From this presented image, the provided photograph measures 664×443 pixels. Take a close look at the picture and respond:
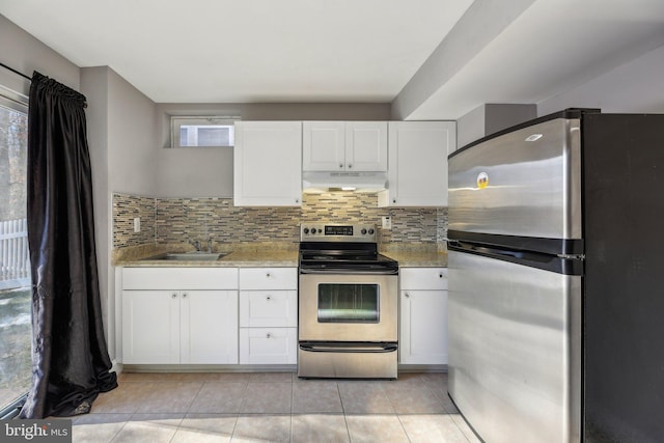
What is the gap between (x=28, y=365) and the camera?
2074 millimetres

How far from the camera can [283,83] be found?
2660mm

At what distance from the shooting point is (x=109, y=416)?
2035 millimetres

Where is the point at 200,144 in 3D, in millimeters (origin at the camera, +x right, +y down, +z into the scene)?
(-1232, -721, 3209)

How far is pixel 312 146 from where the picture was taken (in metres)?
2.82

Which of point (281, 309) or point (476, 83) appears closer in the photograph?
point (476, 83)

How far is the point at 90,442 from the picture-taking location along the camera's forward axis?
180 cm

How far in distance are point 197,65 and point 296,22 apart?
91 centimetres

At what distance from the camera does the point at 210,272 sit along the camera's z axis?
2.53 metres

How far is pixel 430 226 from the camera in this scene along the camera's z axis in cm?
320

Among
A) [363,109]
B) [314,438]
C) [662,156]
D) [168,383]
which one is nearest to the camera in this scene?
[662,156]

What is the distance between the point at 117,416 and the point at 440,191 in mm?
2723

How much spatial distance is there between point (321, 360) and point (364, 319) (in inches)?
17.2

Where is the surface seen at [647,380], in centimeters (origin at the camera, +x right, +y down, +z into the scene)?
(110, 56, 120)

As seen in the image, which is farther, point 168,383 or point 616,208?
point 168,383

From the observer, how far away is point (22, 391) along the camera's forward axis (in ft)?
6.77

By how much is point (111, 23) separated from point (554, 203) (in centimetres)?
234

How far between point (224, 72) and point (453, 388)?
260 cm

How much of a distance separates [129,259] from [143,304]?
0.39 meters

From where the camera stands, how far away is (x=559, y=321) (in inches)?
48.2

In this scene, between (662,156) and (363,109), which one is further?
(363,109)

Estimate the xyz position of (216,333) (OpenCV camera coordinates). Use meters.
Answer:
(-0.86, 0.83, 2.53)

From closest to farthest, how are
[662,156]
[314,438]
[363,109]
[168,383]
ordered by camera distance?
1. [662,156]
2. [314,438]
3. [168,383]
4. [363,109]
